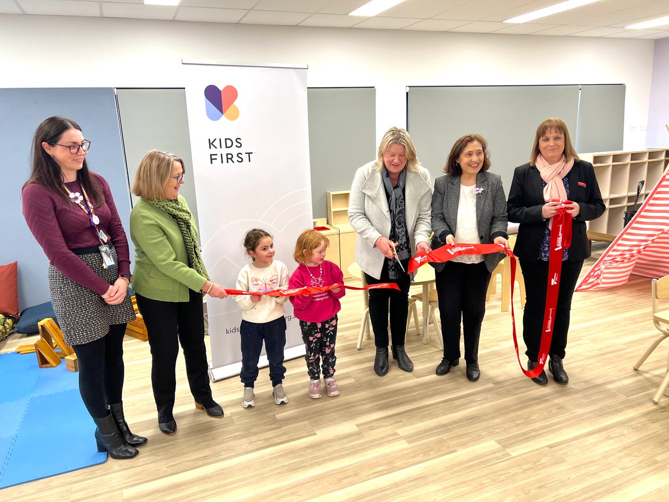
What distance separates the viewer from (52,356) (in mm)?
3775

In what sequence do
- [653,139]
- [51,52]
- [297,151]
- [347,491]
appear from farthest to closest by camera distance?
[653,139], [51,52], [297,151], [347,491]

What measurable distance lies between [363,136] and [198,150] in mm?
3239

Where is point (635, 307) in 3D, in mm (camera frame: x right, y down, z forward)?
(2956, 556, 4566)

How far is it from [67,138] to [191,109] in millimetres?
994

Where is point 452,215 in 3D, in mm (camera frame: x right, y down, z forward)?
(756, -226, 2967)

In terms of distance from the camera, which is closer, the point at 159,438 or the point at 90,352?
the point at 90,352

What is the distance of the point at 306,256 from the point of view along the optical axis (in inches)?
114

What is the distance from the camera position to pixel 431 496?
221cm

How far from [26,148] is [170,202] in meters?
3.05

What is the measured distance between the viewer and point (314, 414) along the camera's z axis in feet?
9.61

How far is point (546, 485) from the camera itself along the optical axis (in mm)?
2248

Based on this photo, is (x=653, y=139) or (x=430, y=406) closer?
(x=430, y=406)

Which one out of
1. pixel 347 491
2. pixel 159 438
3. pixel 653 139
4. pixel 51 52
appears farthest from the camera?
pixel 653 139

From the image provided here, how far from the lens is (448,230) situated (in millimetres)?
2951

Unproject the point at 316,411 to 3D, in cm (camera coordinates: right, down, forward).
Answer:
(-12, 102, 296)

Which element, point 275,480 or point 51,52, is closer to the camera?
point 275,480

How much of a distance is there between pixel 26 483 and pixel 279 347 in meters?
1.48

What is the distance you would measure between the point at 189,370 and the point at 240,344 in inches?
23.9

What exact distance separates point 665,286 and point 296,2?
3838mm

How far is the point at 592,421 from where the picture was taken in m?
2.74

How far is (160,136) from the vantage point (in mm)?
4977

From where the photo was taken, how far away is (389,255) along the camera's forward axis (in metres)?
2.92
